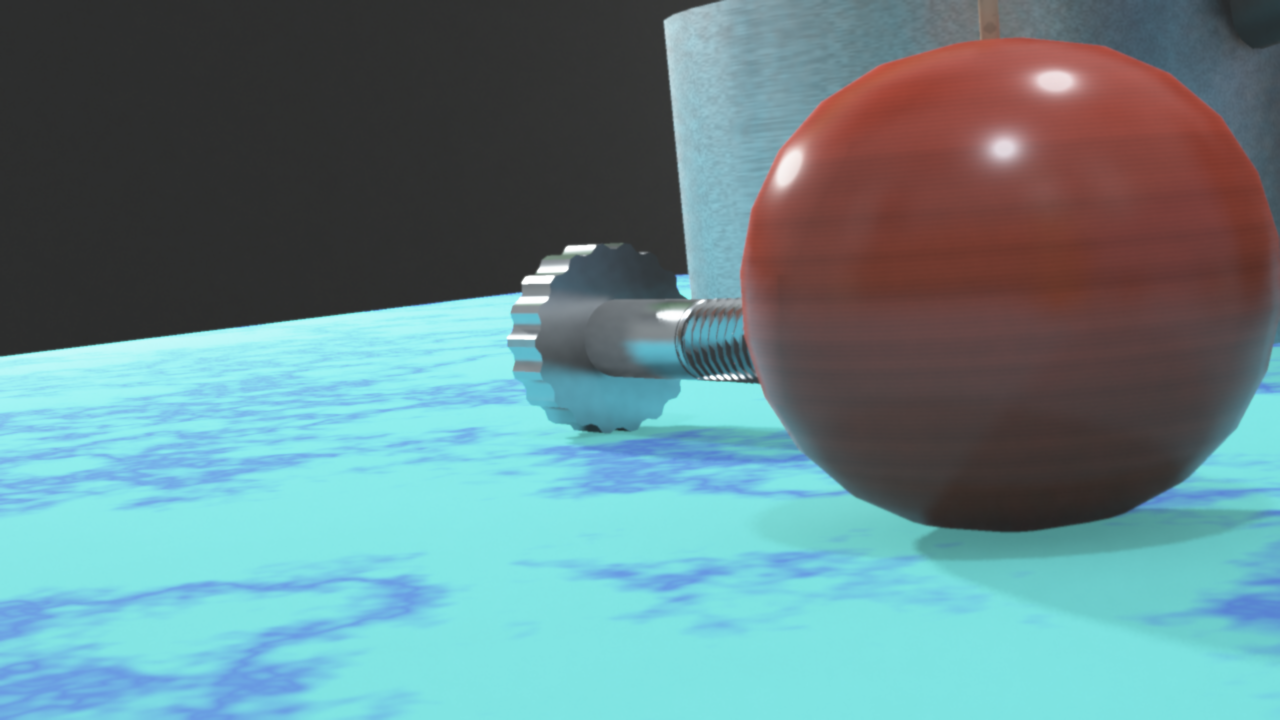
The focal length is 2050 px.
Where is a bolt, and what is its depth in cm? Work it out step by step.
Position in the image: (618, 338)
Edge pixels: (607, 244), (644, 420)
Apparent span = sqrt((644 - 607)^2 + (420 - 244)^2) = 180 px
Real span ≈ 3.7 cm
Distance = focal length * real span / apparent span = 2050 * 3.7 / 180 = 42.1 cm
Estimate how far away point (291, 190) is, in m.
3.50
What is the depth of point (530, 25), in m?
3.33
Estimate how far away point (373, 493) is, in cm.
34.6
